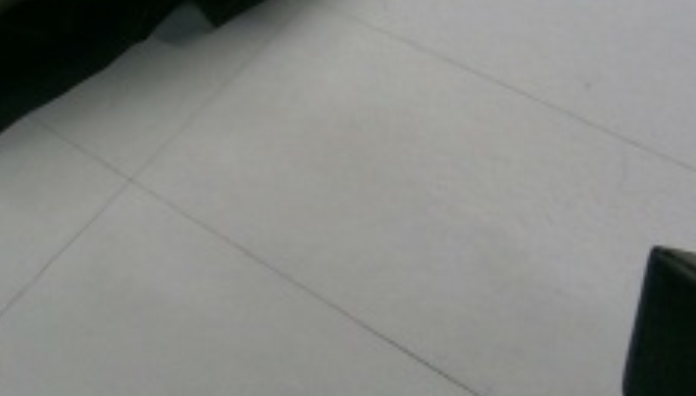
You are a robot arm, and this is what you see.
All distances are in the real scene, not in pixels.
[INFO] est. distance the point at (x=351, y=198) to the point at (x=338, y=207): 5 millimetres
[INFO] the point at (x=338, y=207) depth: 186 millimetres
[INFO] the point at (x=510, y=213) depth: 190 millimetres
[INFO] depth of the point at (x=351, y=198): 188 millimetres
